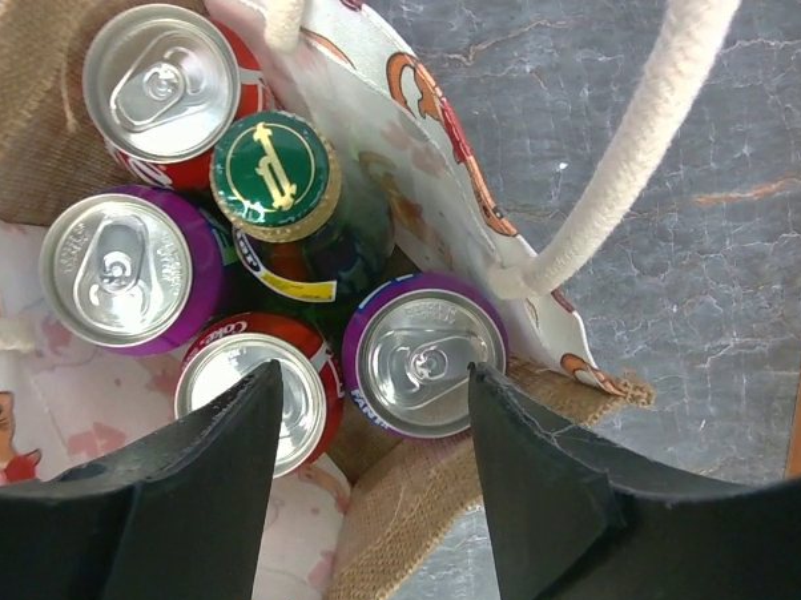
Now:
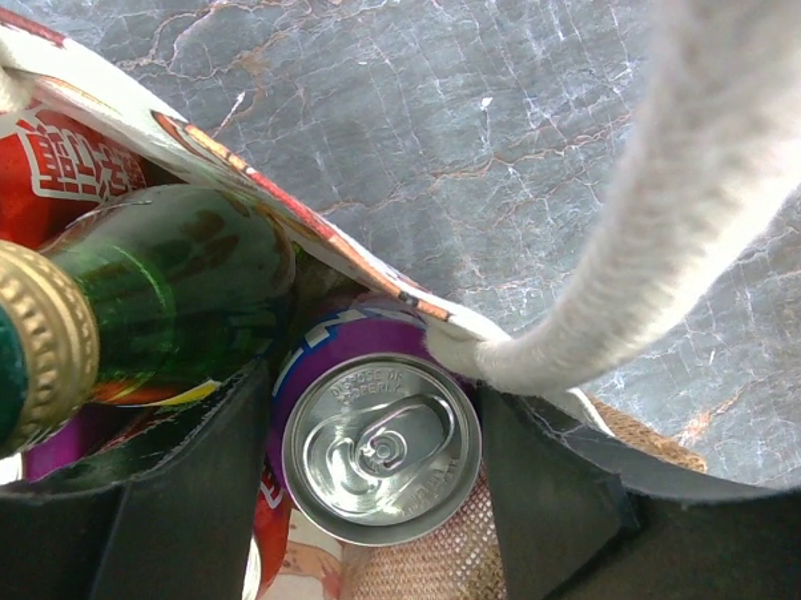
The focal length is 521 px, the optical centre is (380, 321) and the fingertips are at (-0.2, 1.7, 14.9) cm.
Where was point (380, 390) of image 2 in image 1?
[440, 319]
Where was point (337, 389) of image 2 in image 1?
[410, 309]
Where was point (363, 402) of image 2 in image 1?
[426, 324]
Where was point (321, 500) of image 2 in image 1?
[374, 388]
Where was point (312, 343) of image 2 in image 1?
[398, 279]
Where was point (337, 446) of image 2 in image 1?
[398, 350]
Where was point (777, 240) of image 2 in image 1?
[778, 340]
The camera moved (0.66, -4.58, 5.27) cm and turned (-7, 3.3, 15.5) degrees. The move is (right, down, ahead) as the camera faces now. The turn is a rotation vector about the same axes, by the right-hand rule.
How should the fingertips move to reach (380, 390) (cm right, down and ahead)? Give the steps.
Match in image 1: (440, 319)
Lens distortion: small
With the camera's turn undone = (440, 319) rotated by (7, -3.3, -15.5) degrees = (399, 244)
Disparity in y = 244 - 390 = -146 px
Pixels from centre = 244 - 321 = -77 px
Depth = (focal length × move down - pixels from centre × move ahead) / disparity = (521 × (-4.58) - (-77) × 5.27) / (-146) = (-2386.18 - (-405.79)) / (-146) = -1980.39 / (-146) = 13.6 cm
Right of the camera = (x - centre x) × depth / focal length = (380 - 380) × 13.6 / 521 = 0.0 cm
Down from the camera = (y - centre y) × depth / focal length = (390 - 321) × 13.6 / 521 = 1.8 cm
Offset = (right, down, depth) - fingertips = (0.0, 1.8, 13.6) - (-0.2, 1.7, 14.9) = (0.2, 0.1, -1.3) cm
Is that point where the fingertips would close? yes
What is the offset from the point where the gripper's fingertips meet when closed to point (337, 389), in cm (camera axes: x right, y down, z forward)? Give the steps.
Match in image 1: (410, 309)
Lens distortion: small
With the camera's turn undone = (410, 309) rotated by (7, -3.3, -15.5) degrees = (367, 242)
Disparity in y = 242 - 389 = -147 px
Pixels from centre = 242 - 321 = -79 px
Depth = (focal length × move down - pixels from centre × move ahead) / disparity = (521 × (-4.58) - (-79) × 5.27) / (-147) = (-2386.18 - (-416.33)) / (-147) = -1969.85 / (-147) = 13.4 cm
Right of the camera = (x - centre x) × depth / focal length = (337 - 380) × 13.4 / 521 = -1.1 cm
Down from the camera = (y - centre y) × depth / focal length = (389 - 321) × 13.4 / 521 = 1.7 cm
Offset = (right, down, depth) - fingertips = (-1.1, 1.7, 13.4) - (-0.2, 1.7, 14.9) = (-0.9, 0.0, -1.5) cm
Is that point where the fingertips would close? maybe
